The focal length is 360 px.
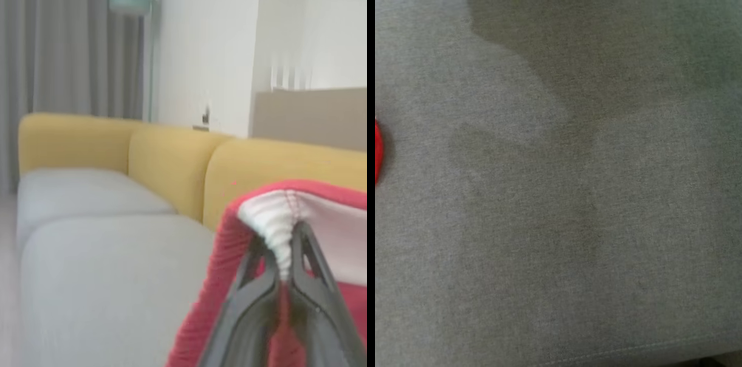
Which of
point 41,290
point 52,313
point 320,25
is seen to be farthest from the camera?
point 320,25

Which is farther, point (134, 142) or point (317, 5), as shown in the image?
point (134, 142)

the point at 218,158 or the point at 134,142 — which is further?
the point at 134,142

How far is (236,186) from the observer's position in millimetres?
1245

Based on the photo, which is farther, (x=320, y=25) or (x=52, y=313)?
(x=320, y=25)

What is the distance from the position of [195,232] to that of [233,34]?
1.171 metres

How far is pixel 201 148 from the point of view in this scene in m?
1.545

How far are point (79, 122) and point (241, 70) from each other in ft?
3.993

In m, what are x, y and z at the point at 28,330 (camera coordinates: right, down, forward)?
(-0.287, 0.281, 0.758)

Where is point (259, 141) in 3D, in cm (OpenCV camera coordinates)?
(27.0, -15.3, 128.3)

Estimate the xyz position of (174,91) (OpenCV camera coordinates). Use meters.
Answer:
(-0.053, -0.656, 2.740)

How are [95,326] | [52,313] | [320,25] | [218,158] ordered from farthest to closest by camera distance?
[320,25] > [218,158] > [52,313] > [95,326]

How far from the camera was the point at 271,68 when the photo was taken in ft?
5.715

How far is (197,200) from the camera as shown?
1.543 meters

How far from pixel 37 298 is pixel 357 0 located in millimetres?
1603

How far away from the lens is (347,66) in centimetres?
151.0

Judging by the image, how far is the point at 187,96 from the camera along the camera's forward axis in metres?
2.496

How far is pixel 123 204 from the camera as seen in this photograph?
1563mm

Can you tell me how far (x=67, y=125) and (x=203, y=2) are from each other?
3.717ft

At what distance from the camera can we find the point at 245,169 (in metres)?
1.208

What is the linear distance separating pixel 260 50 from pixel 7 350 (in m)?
1.516

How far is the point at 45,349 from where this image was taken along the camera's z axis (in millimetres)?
644

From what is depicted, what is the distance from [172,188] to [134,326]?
44.86 inches
